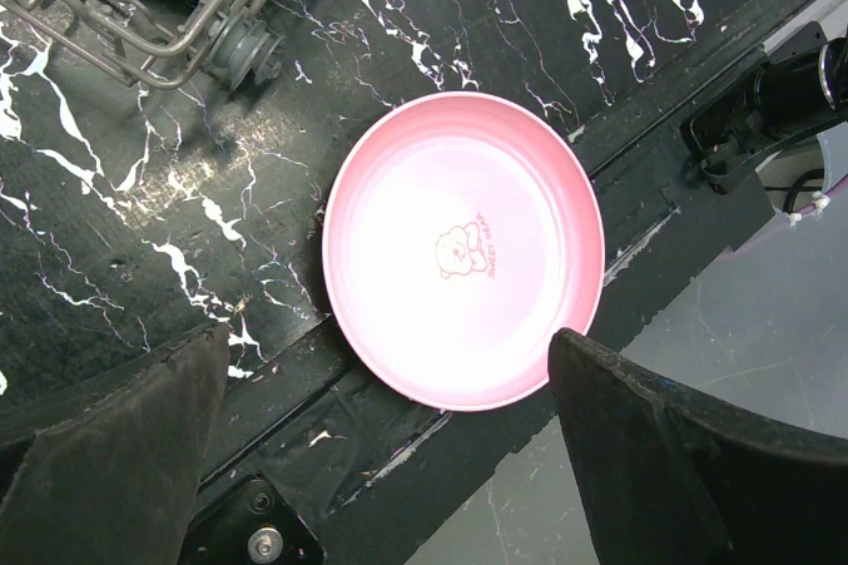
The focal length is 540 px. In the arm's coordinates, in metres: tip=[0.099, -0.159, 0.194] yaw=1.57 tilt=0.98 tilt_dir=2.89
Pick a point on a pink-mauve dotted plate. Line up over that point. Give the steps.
Pink-mauve dotted plate: at (465, 233)
Spot straight below the gripper: (281, 318)
Gap right in the image ≈ 0.120 m
Gap up in the image ≈ 0.056 m
Image right, in the arm's axes = (cos(yaw), sin(yaw)) = (cos(1.57), sin(1.57)) = (0.001, 1.000)
Image up, in the arm's axes = (-sin(yaw), cos(yaw)) = (-1.000, 0.001)
Move = gap right × image right + gap up × image up = 0.120 × (0.001, 1.000) + 0.056 × (-1.000, 0.001) = (-0.056, 0.120) m
Goal = tip + move = (0.099, -0.159) + (-0.056, 0.120) = (0.043, -0.039) m
Distance to move = √((-0.056)² + 0.120²) = 0.132 m
Lined up before moving (within 0.02 m)? 0.132 ≥ 0.02, so no
